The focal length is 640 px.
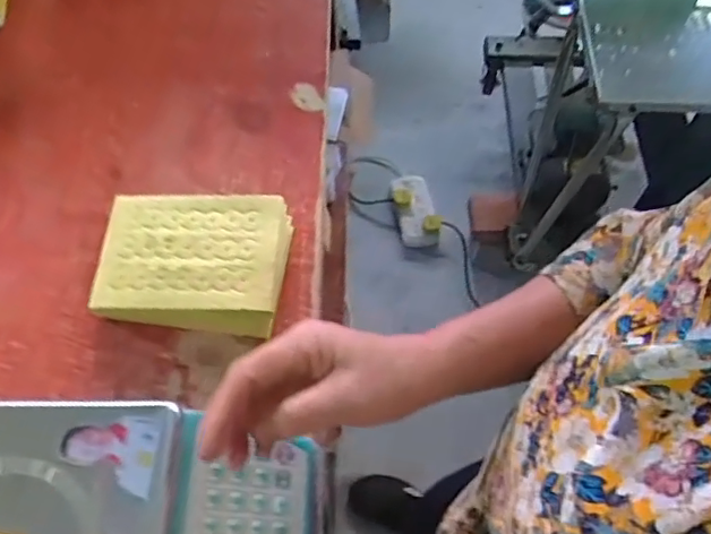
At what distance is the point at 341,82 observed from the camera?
1153 mm

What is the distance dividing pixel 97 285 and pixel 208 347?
0.111 m

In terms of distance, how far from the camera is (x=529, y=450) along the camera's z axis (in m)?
0.328

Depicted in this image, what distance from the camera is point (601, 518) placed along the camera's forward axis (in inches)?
9.98

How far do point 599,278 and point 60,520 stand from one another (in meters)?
0.395

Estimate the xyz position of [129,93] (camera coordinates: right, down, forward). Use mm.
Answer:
(-246, -189, 693)

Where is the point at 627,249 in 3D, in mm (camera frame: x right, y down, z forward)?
(193, -12, 450)

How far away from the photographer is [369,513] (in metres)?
1.317

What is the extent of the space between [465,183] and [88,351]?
51.22 inches

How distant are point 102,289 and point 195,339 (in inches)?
3.61

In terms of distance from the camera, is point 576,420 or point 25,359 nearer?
point 576,420

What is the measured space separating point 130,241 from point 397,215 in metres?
1.131

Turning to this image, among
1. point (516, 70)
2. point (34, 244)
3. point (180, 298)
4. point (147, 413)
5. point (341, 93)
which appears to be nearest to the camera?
point (147, 413)

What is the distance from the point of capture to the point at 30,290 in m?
0.605

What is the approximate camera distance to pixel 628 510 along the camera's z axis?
24.4 cm

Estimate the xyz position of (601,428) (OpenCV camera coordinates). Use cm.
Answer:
(11.3, 7.4, 29.1)

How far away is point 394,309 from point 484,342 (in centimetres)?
119.1

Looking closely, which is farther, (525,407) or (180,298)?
(180,298)

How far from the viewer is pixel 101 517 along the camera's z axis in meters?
0.407

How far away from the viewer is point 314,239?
0.624 metres

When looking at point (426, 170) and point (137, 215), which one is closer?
point (137, 215)

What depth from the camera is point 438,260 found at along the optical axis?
5.279ft

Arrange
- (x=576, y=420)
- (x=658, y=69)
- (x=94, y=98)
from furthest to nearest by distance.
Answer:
(x=658, y=69) > (x=94, y=98) > (x=576, y=420)
